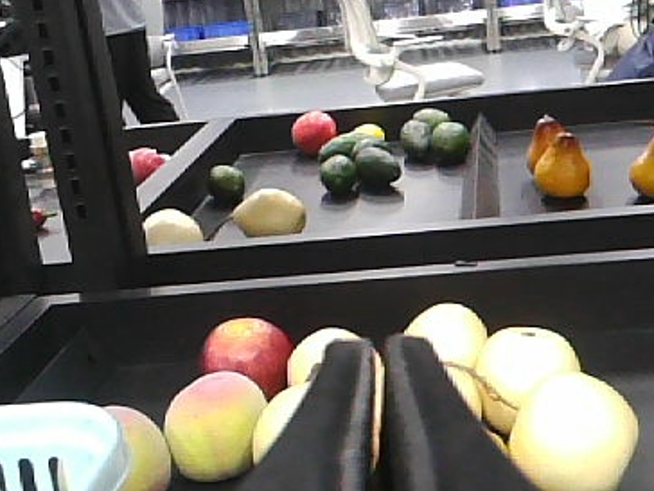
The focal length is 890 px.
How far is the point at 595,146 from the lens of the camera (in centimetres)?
140.8

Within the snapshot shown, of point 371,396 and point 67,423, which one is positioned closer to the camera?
point 371,396

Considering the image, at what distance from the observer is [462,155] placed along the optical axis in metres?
1.408

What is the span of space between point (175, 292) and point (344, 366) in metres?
0.762

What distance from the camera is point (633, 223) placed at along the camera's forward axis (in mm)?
885

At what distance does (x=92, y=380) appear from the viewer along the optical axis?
0.849 meters

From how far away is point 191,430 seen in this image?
0.649 metres

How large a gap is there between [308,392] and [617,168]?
4.134ft

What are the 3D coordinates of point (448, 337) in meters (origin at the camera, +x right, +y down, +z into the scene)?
(0.095, 0.072, 0.698)

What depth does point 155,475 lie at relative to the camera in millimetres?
636

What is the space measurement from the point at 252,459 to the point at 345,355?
1.900 ft

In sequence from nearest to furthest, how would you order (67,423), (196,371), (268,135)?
(67,423) → (196,371) → (268,135)

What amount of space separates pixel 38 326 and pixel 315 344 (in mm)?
285

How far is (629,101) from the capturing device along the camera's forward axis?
1523 mm

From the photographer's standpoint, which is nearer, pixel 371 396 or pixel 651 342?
pixel 371 396

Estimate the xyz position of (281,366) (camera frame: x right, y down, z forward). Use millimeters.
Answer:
(-38, 99, 745)

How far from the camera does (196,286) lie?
863 mm

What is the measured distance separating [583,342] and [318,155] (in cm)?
73.1

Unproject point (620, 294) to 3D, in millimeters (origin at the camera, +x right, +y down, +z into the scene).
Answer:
(266, 44, 798)

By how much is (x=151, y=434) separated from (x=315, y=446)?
579mm

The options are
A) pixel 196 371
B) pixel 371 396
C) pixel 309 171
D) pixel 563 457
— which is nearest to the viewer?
pixel 371 396

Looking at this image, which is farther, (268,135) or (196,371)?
(268,135)

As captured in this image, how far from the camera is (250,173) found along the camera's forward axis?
1.487 metres
